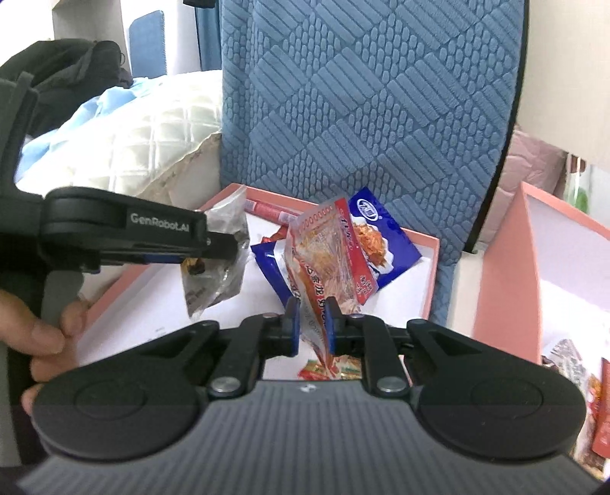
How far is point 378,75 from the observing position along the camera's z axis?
0.246 m

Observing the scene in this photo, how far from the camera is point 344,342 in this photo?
9.3 centimetres

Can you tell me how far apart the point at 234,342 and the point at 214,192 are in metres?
0.331

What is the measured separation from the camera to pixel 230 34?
284mm

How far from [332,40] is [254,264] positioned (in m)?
0.264

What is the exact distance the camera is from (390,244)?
0.294m

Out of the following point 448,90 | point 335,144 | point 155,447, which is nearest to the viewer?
point 155,447

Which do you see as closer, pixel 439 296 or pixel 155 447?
pixel 155 447

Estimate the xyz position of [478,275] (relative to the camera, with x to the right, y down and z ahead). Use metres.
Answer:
(0.193, 0.029, 0.283)

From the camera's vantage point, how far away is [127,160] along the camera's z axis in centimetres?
25.9

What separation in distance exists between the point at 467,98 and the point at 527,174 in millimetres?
111

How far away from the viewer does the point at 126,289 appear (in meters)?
0.280

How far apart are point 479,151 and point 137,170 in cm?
35.5

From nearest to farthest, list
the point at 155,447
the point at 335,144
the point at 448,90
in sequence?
the point at 155,447
the point at 448,90
the point at 335,144

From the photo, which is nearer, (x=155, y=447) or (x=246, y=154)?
(x=155, y=447)

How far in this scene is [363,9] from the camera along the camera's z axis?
20.9 cm

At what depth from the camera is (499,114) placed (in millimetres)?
200

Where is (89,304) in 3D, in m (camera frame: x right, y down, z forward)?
(-0.240, 0.059, 0.235)

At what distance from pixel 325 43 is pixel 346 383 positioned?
325mm

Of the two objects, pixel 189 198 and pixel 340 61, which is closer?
pixel 340 61

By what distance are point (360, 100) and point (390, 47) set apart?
0.231ft

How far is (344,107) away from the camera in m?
0.274

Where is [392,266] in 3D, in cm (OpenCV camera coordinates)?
(8.6, 1.7, 28.7)
